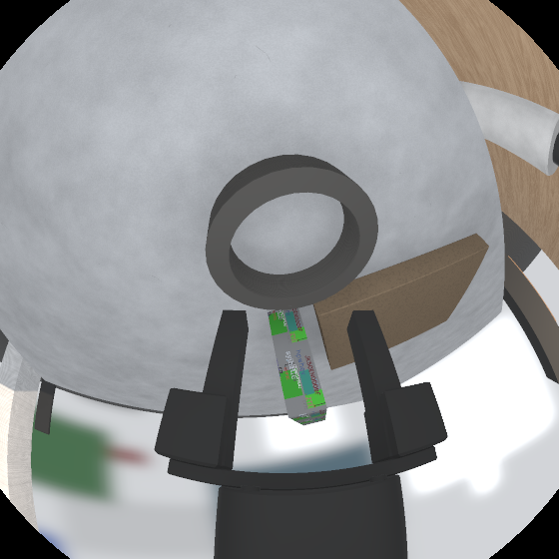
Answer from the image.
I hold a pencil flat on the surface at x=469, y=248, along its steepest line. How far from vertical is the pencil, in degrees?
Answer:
1°
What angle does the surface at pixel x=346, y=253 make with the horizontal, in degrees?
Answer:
90°
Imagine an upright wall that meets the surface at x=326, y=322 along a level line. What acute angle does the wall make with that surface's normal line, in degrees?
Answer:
1°
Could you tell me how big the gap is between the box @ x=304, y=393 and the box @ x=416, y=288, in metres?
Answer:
0.013 meters
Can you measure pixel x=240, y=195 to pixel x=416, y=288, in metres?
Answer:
0.175 meters
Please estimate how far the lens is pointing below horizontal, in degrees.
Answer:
43°
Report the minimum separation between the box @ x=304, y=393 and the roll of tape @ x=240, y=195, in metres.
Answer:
0.028 meters
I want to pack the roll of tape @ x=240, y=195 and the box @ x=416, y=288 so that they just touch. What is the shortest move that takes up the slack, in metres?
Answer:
0.019 meters
